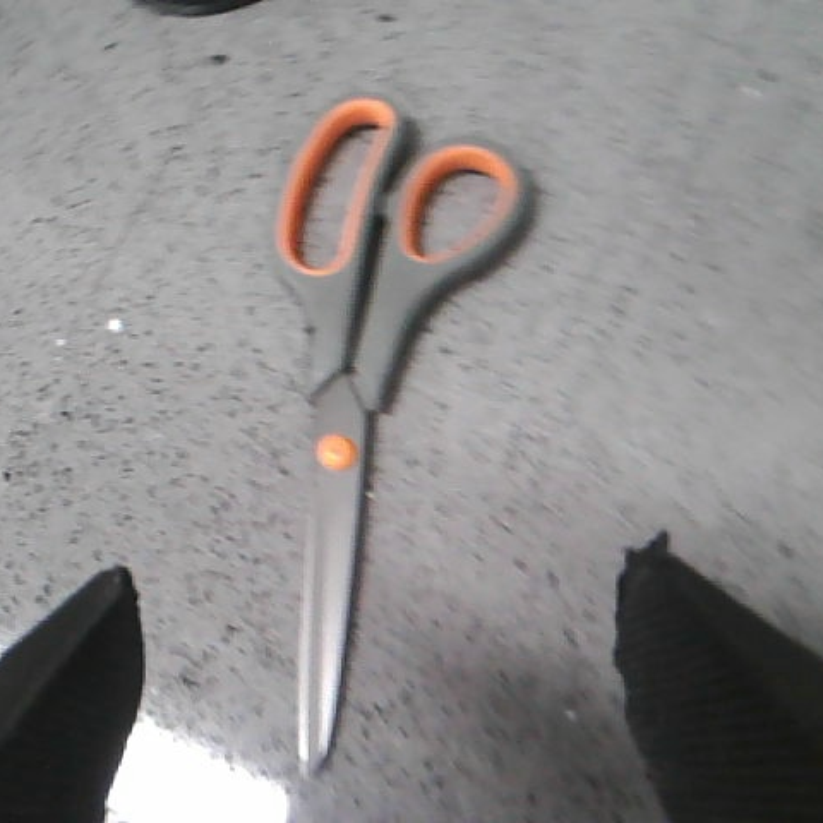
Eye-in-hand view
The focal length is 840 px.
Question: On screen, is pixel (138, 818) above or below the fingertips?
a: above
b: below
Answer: b: below

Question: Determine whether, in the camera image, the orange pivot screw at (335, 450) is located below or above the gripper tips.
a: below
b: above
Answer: b: above

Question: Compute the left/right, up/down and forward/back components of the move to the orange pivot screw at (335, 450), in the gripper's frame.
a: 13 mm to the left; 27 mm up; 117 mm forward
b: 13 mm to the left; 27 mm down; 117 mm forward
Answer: b: 13 mm to the left; 27 mm down; 117 mm forward

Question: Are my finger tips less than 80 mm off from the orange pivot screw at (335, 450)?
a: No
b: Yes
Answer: a: No

